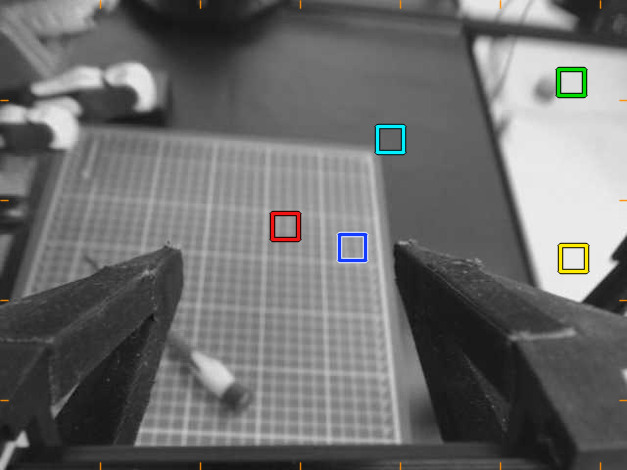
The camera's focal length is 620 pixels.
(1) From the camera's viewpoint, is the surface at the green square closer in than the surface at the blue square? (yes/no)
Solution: no
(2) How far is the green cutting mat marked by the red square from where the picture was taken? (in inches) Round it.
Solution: 22 in
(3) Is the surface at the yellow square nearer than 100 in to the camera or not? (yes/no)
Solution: yes
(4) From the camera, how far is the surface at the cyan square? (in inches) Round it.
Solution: 26 in
